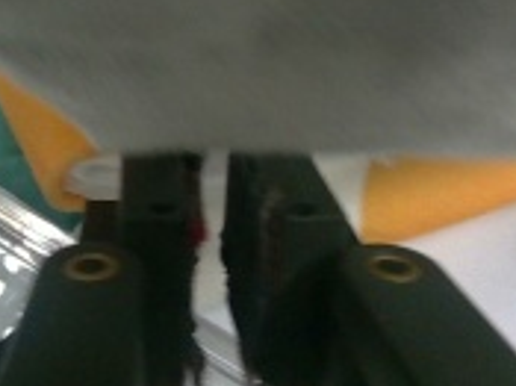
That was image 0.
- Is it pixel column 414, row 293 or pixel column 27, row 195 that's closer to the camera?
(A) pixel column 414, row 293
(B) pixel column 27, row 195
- A
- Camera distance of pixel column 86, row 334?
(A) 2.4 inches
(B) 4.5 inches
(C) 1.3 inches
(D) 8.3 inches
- A
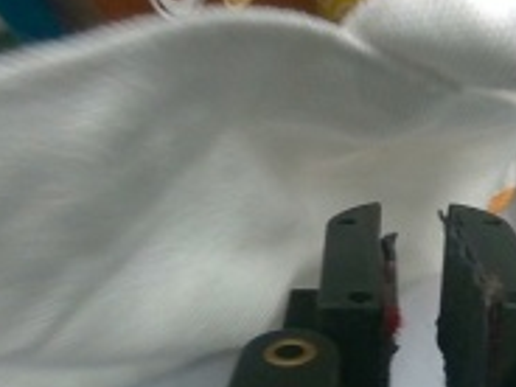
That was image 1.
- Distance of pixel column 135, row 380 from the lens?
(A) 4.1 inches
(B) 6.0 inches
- B
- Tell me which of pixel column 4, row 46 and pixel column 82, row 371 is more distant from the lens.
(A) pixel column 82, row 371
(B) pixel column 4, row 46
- B
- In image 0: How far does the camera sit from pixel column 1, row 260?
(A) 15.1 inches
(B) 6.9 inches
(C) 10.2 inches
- B
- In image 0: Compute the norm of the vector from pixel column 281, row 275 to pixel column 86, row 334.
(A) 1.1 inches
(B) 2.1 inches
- A
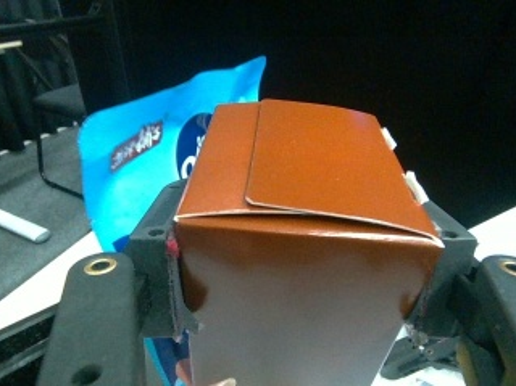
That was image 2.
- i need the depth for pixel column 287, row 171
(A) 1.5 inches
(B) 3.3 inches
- B
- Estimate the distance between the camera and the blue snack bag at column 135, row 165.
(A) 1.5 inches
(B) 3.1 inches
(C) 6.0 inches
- C
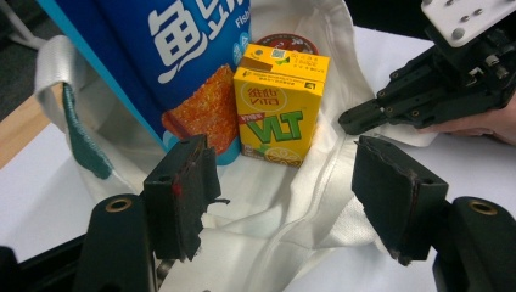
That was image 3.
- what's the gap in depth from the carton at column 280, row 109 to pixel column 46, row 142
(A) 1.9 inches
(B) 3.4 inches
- B
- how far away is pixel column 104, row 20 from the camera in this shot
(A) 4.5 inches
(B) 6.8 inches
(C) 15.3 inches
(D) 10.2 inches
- A
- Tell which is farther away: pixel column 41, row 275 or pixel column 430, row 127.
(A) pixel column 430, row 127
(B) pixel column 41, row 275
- A
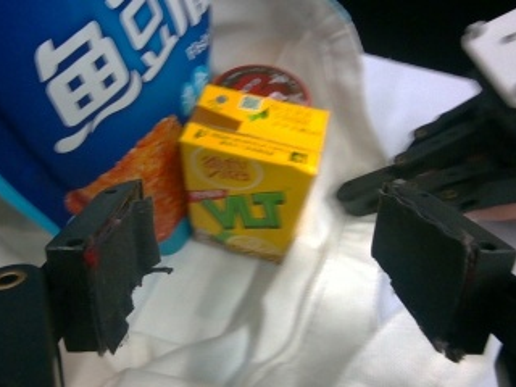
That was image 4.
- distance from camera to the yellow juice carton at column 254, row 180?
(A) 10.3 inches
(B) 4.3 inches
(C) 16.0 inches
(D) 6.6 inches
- D
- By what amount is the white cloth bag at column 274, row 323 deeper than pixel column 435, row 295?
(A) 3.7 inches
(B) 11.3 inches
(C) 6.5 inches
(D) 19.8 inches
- A
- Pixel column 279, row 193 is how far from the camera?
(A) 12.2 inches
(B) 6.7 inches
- B
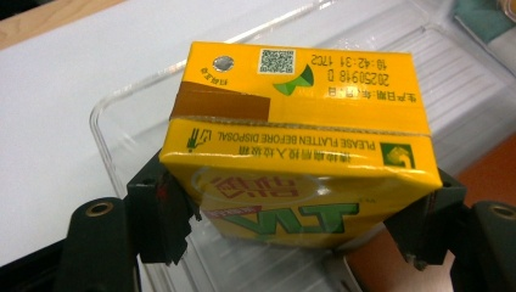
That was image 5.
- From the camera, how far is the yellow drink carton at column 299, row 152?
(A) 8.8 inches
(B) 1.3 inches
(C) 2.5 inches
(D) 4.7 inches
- C
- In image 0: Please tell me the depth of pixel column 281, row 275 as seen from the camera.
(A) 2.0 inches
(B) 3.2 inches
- B
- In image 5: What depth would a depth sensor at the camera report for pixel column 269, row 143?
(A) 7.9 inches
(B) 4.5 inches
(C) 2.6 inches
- C
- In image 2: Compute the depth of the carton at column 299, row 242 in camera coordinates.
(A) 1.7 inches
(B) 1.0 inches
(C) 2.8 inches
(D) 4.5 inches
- C
